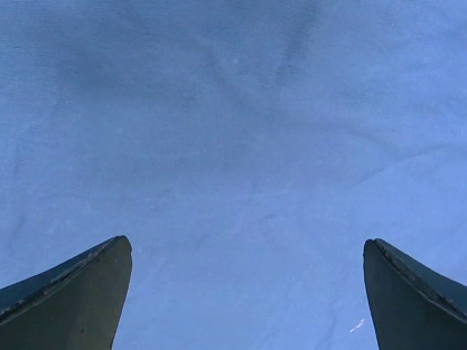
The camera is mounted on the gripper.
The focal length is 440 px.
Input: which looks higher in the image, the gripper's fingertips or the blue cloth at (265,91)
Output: The blue cloth at (265,91).
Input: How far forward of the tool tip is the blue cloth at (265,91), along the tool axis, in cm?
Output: Roughly 9.0 cm.
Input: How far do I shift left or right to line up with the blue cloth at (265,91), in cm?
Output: 0.5 cm to the right.
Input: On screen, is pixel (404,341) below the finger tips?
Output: Yes.
